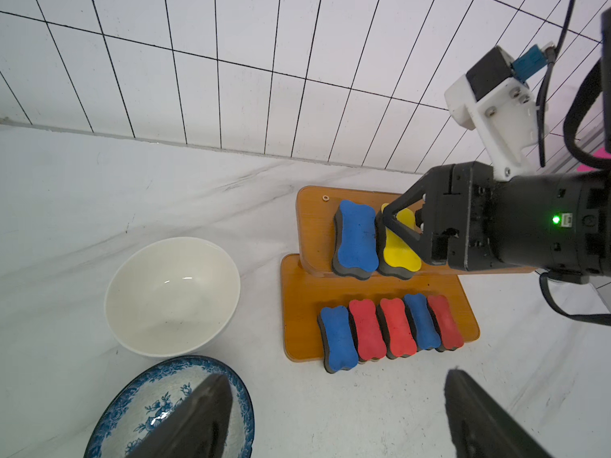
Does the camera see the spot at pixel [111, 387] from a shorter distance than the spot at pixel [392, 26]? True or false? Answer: true
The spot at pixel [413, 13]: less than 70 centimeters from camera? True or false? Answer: true
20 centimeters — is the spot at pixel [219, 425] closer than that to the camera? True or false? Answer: true
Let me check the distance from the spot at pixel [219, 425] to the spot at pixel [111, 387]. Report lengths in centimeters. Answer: 26.2 centimeters
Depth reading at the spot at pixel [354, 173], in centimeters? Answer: 53.0 centimeters
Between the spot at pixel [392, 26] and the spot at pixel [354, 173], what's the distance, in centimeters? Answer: 22.9 centimeters
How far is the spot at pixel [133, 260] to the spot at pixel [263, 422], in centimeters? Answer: 20.4 centimeters
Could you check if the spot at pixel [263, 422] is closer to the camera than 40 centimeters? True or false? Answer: true
